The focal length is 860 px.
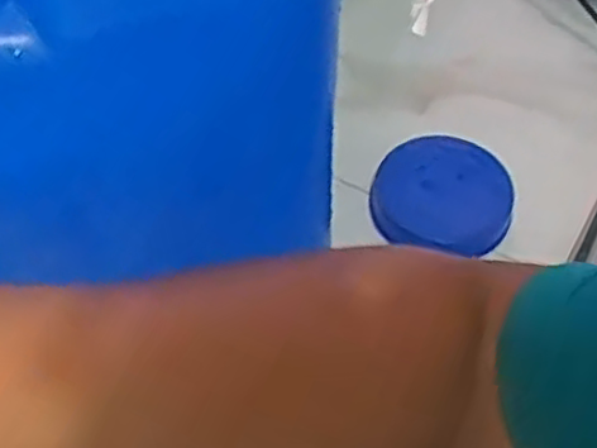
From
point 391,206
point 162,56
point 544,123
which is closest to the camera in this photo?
point 162,56

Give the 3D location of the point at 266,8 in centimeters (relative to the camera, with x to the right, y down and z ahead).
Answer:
(-1.5, -10.1, 39.9)

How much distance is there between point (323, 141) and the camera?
489 millimetres

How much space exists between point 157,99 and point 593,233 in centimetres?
63.7

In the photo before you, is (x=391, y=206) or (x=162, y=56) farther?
(x=391, y=206)

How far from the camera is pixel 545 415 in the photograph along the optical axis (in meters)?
0.326

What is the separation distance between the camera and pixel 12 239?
1.423ft

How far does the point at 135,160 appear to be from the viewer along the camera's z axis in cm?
43.9

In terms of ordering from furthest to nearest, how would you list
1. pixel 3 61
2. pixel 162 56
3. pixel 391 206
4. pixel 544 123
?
pixel 544 123
pixel 391 206
pixel 162 56
pixel 3 61

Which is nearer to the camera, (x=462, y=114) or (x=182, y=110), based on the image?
(x=182, y=110)

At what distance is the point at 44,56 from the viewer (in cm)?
37.0

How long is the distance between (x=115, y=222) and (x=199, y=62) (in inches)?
3.76

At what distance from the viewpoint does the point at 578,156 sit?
0.852 m

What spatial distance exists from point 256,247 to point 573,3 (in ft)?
1.998

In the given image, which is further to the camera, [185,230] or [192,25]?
[185,230]

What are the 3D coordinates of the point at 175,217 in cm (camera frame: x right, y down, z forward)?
(-6.6, -0.4, 46.7)

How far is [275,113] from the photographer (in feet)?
1.490

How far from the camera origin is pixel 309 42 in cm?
42.8

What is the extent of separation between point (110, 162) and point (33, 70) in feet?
0.236

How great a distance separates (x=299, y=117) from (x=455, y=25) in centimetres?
60.2

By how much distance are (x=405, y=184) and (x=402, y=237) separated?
0.044 m

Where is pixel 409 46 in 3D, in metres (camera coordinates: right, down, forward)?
(0.136, -0.219, 1.038)

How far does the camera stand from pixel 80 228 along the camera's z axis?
0.443m
